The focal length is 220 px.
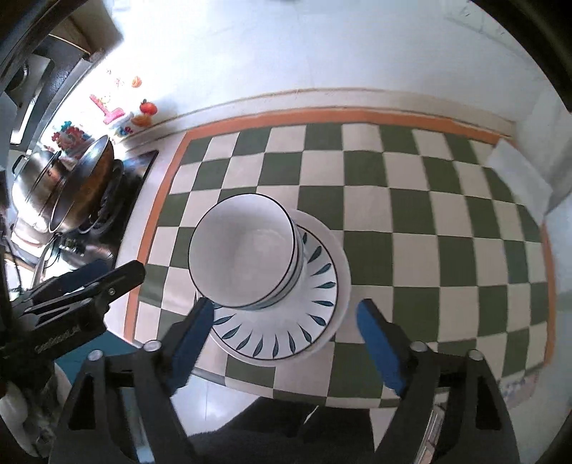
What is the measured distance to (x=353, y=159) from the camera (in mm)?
377

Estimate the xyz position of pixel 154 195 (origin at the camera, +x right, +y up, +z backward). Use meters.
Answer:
(-0.323, 0.115, -0.471)

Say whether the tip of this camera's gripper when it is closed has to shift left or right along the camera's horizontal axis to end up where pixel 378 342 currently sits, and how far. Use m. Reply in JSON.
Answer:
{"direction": "right", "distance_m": 0.042}

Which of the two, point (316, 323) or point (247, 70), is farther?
point (247, 70)

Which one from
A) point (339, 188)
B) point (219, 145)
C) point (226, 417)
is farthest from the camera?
point (226, 417)

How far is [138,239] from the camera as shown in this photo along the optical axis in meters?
0.431

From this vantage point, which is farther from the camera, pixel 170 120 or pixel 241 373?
pixel 170 120

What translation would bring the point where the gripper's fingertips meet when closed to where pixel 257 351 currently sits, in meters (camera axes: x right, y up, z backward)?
(-0.036, -0.104, -0.127)

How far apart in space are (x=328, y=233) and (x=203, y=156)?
369 millimetres

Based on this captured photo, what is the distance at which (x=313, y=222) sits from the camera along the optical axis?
0.291 meters

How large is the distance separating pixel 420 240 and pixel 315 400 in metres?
0.286

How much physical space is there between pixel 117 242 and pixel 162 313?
0.854ft

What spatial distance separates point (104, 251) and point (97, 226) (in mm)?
71

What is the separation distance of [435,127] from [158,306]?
2.274 ft

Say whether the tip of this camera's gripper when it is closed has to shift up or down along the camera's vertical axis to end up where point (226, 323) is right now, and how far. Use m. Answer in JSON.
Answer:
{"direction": "down", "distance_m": 0.075}

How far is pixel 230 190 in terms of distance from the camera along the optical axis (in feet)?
1.356

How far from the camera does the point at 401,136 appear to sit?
374 mm

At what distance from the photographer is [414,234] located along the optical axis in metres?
0.304

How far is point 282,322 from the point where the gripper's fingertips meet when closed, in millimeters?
151

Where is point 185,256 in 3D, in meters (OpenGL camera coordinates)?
(-0.185, -0.028, -0.380)

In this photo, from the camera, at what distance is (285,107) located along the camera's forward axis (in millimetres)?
465

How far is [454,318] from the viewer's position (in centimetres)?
24.1

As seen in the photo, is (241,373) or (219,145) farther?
(219,145)

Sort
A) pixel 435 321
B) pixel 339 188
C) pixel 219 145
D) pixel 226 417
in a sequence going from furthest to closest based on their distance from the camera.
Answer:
pixel 226 417 > pixel 219 145 > pixel 339 188 > pixel 435 321

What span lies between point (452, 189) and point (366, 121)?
22.9cm

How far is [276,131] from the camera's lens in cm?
44.9

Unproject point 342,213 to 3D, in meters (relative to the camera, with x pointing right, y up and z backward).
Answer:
(0.092, 0.045, -0.343)
